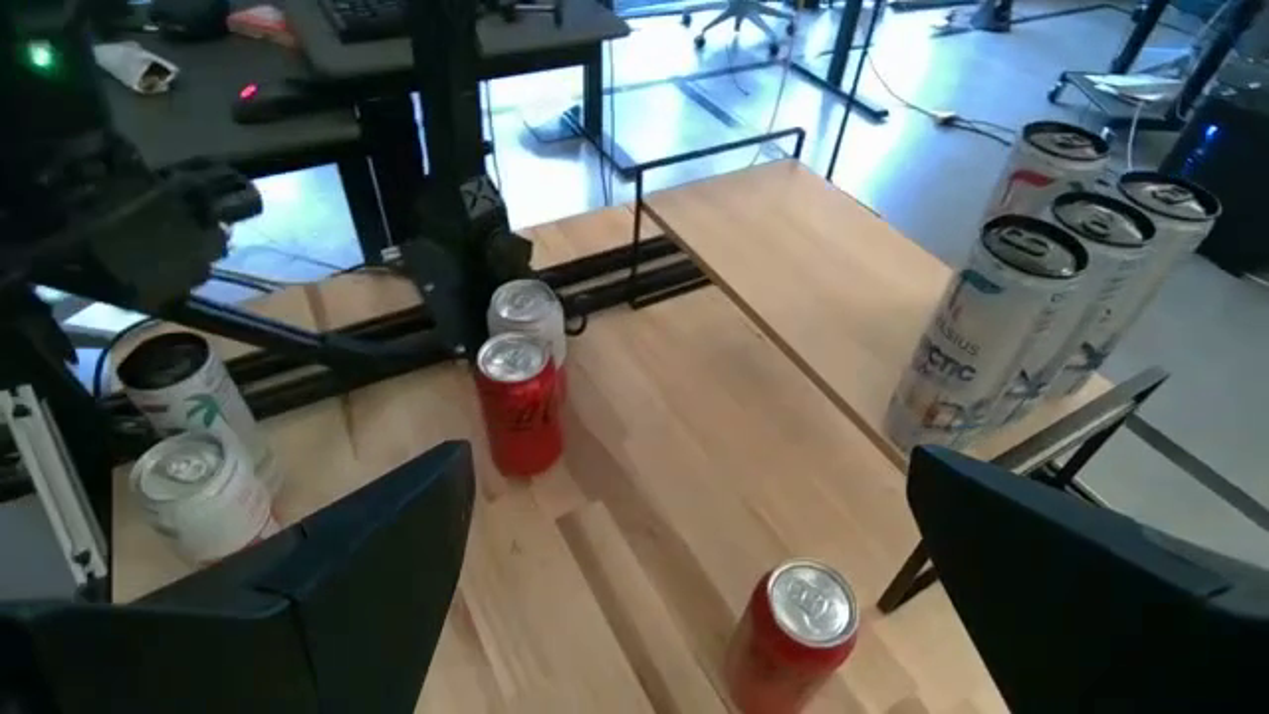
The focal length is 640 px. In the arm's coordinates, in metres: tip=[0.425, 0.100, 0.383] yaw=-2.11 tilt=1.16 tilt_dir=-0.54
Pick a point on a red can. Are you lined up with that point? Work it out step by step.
Red can: pixel (790, 645)
Spot straight below the gripper: below the picture
Gap right in the picture ≈ 0.074 m
Gap up in the picture ≈ 0.081 m
Picture right, in the arm's axes = (cos(yaw), sin(yaw)) = (cos(-2.11), sin(-2.11)) = (-0.513, -0.858)
Picture up, in the arm's axes = (-sin(yaw), cos(yaw)) = (0.858, -0.513)
Move = gap right × picture right + gap up × picture up = 0.074 × (-0.513, -0.858) + 0.081 × (0.858, -0.513) = (0.032, -0.105) m
Target = tip + move = (0.425, 0.100) + (0.032, -0.105) = (0.457, -0.005) m
Distance to move = √(0.032² + (-0.105)²) = 0.110 m
Lined up (within 0.02 m)? 0.110 ≥ 0.02, so no
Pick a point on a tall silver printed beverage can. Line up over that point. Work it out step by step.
Tall silver printed beverage can: pixel (1016, 280)
Spot straight below the gripper: below the picture
Gap right in the picture ≈ 0.174 m
Gap up in the picture ≈ 0.189 m
Picture right, in the arm's axes = (cos(yaw), sin(yaw)) = (cos(-2.11), sin(-2.11)) = (-0.513, -0.858)
Picture up, in the arm's axes = (-sin(yaw), cos(yaw)) = (0.858, -0.513)
Move = gap right × picture right + gap up × picture up = 0.174 × (-0.513, -0.858) + 0.189 × (0.858, -0.513) = (0.073, -0.246) m
Target = tip + move = (0.425, 0.100) + (0.073, -0.246) = (0.498, -0.146) m
Distance to move = √(0.073² + (-0.246)²) = 0.257 m
Lined up before the move (within 0.02 m)? 0.257 ≥ 0.02, so no
